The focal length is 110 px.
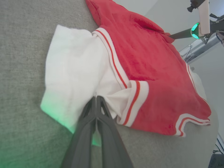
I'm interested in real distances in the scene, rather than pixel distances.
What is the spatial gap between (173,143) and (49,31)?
20.7 cm

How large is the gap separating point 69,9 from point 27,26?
6.9 centimetres

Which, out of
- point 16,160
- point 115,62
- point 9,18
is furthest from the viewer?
point 115,62

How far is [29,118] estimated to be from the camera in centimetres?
6.8

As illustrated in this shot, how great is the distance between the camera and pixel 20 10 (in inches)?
3.74

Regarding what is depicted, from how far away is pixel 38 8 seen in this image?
10.8 centimetres

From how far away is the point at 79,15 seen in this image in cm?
14.6

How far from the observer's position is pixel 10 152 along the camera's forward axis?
58 millimetres

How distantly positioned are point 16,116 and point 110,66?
0.322 ft

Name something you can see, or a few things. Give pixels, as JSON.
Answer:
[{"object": "garment", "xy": [149, 70]}]

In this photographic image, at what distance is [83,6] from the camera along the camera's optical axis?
0.163m

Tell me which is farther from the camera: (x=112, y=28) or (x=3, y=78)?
(x=112, y=28)

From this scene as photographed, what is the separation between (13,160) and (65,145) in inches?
1.22

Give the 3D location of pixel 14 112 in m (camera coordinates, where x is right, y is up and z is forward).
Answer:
(-0.061, -0.018, 0.064)

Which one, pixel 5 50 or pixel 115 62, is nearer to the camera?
pixel 5 50

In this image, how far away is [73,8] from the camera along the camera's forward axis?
0.146 m

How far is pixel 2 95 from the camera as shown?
0.206 ft

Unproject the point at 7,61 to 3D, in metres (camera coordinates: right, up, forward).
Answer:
(-0.075, 0.016, 0.071)
